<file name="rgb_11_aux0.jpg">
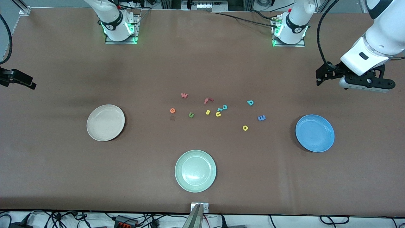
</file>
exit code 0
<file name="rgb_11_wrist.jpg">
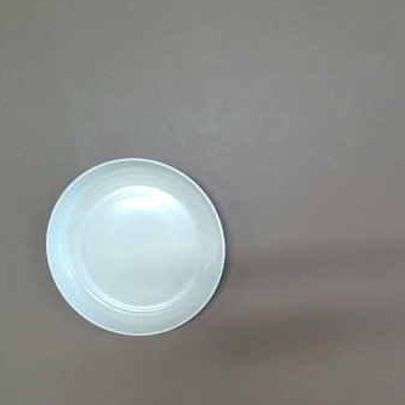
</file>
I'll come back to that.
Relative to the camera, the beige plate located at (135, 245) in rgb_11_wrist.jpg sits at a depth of 54 cm.
